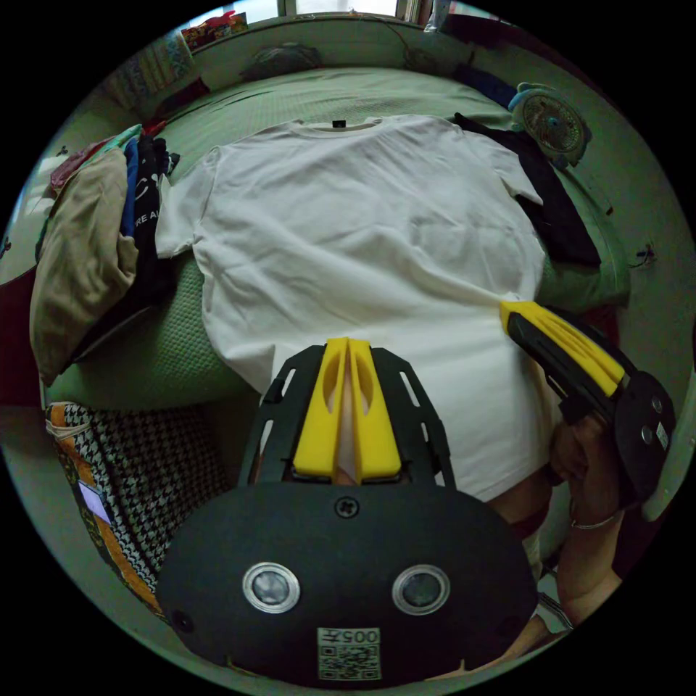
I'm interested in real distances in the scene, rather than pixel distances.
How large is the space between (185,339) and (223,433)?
592 millimetres

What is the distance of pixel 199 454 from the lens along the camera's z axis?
0.500m

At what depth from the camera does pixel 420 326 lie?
7.91 inches

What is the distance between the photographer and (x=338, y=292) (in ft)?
0.670

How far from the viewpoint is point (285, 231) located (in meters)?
0.207

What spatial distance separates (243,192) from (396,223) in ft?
0.711

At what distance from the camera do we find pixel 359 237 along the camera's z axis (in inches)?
8.11

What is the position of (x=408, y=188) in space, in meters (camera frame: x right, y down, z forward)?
(0.076, -0.220, 0.212)

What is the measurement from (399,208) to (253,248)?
0.600 feet

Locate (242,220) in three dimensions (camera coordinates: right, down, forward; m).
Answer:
(-0.140, -0.172, 0.207)

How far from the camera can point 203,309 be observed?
0.671 ft

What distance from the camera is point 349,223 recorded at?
0.681 ft

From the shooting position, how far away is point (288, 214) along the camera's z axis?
0.686 ft

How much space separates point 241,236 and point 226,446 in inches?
28.54

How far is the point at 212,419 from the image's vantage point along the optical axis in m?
0.632

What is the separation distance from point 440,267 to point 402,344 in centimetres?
10.3

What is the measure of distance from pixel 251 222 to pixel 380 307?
0.195m

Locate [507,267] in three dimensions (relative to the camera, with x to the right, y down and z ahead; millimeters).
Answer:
(208, -117, 211)
